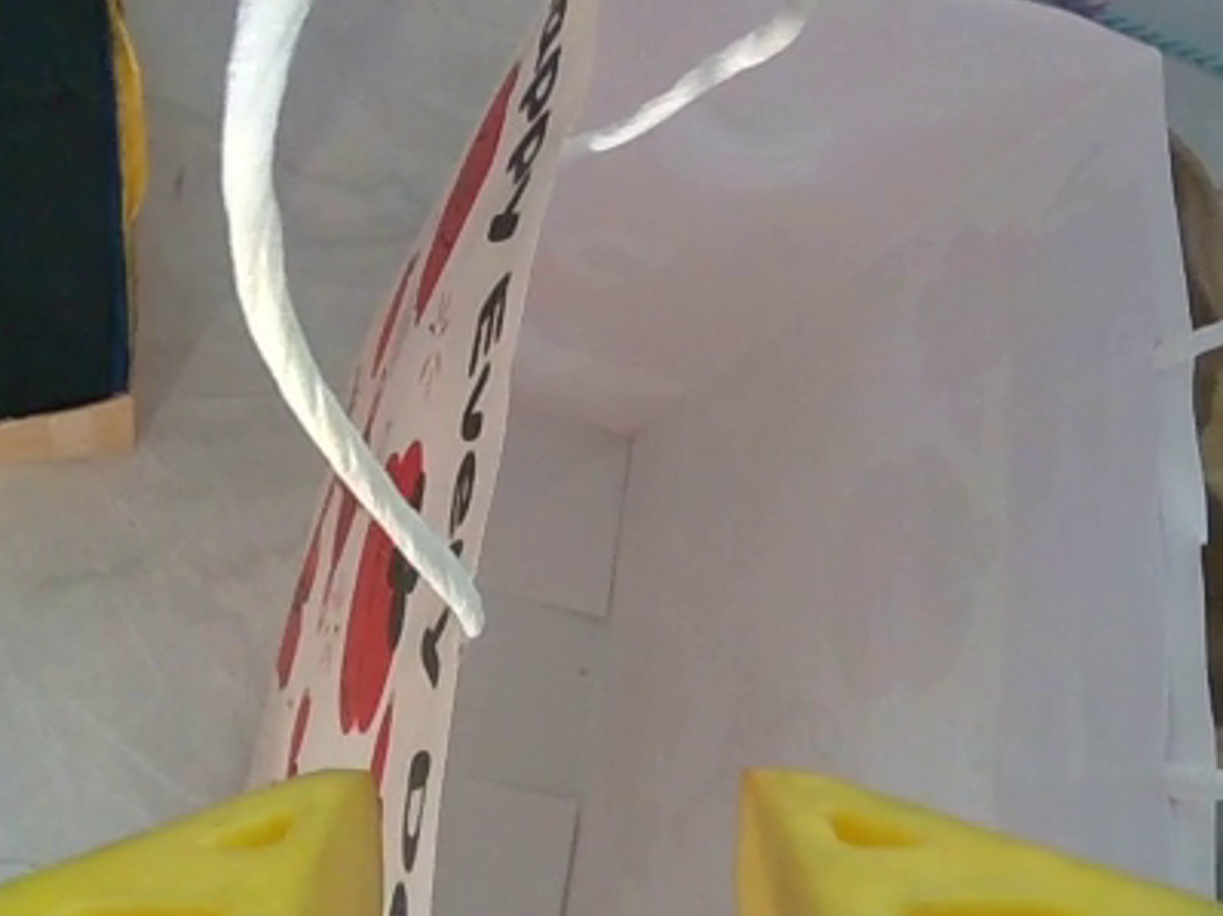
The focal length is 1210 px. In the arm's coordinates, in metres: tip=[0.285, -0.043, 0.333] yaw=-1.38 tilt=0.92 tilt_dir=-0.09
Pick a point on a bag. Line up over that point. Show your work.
Bag: at (868, 304)
Going straight down, the gripper lands at: (206, 892)
Error right in the image ≈ 0.135 m
Error up in the image ≈ 0.135 m
Image right, in the arm's axes = (cos(yaw), sin(yaw)) = (cos(-1.38), sin(-1.38)) = (0.190, -0.982)
Image up, in the arm's axes = (-sin(yaw), cos(yaw)) = (0.982, 0.190)
Move = error right × image right + error up × image up = 0.135 × (0.190, -0.982) + 0.135 × (0.982, 0.190) = (0.158, -0.107) m
Target = tip + move = (0.285, -0.043) + (0.158, -0.107) = (0.443, -0.150) m
Length of the move = √(0.158² + (-0.107)²) = 0.191 m
Already lined up (within 0.02 m)? 0.191 ≥ 0.02, so no
